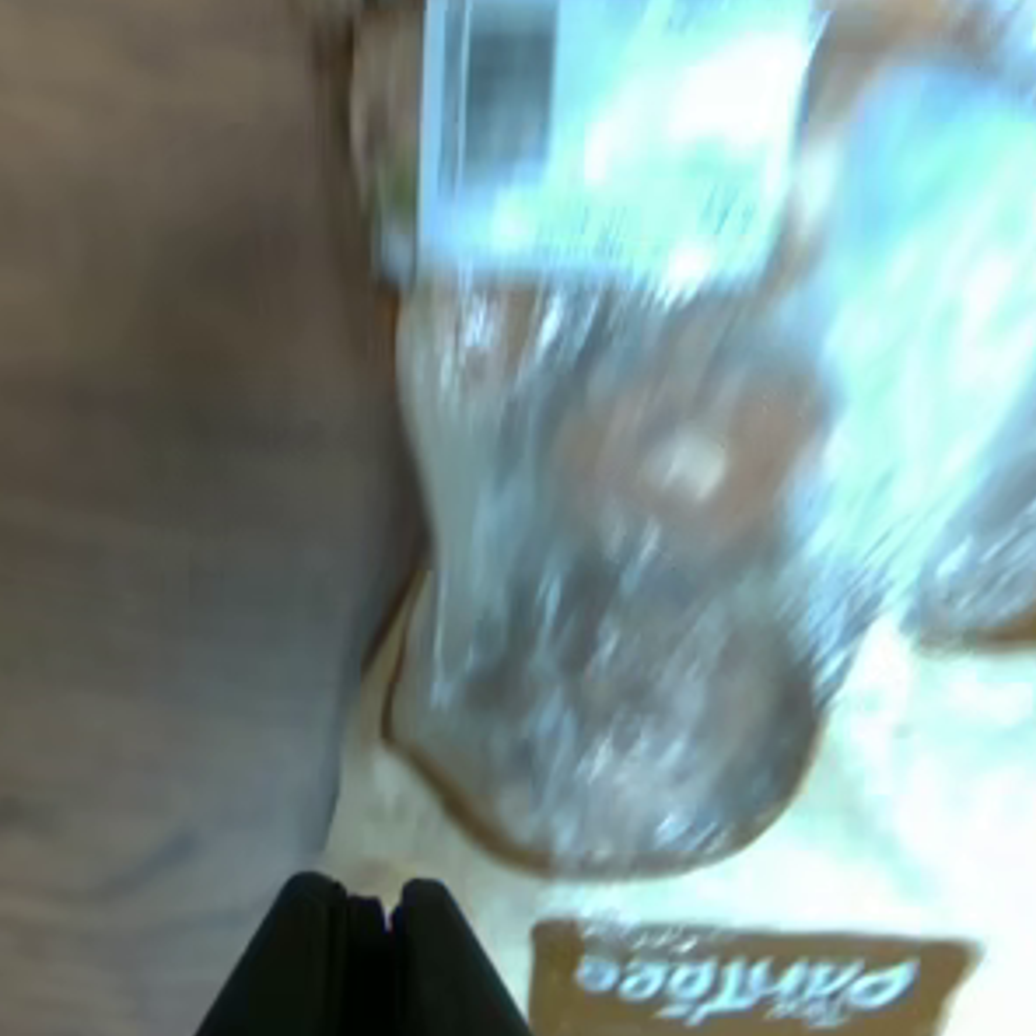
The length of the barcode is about 0.02 m.
